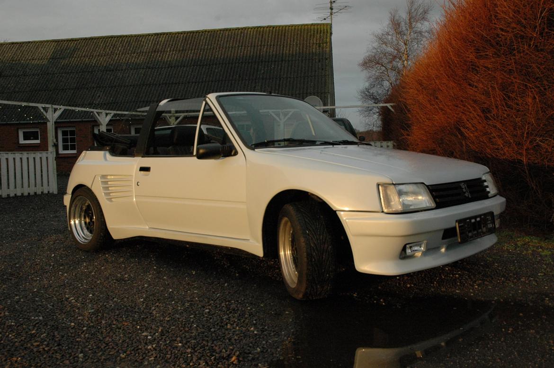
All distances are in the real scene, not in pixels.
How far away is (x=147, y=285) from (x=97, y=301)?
1.77ft

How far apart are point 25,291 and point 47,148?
24618mm

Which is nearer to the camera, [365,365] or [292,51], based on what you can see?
[365,365]

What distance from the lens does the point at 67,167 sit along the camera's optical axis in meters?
26.2

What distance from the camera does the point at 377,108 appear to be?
1610 inches

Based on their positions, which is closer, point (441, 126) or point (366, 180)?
point (366, 180)

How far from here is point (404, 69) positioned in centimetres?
984

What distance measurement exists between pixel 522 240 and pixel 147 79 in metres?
24.6

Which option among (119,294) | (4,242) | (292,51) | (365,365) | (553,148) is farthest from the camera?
(292,51)

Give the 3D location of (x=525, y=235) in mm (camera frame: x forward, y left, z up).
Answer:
(6523, -3081, -633)

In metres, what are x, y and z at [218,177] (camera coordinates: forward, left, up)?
(4.50, 0.50, 0.06)

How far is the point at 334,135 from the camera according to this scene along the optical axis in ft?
16.5

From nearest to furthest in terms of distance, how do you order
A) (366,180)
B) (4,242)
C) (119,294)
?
(366,180), (119,294), (4,242)

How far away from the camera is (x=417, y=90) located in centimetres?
819

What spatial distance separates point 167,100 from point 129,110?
846 inches

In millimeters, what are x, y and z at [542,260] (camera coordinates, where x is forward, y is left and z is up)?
(5262, -2651, -766)

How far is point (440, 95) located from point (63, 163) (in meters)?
22.8

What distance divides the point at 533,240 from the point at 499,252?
873 mm

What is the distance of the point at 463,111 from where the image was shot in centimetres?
685

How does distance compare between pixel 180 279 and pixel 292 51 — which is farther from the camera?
pixel 292 51

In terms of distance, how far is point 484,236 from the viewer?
13.1ft

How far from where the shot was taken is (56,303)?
412 cm

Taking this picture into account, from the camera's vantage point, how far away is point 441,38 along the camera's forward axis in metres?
7.36
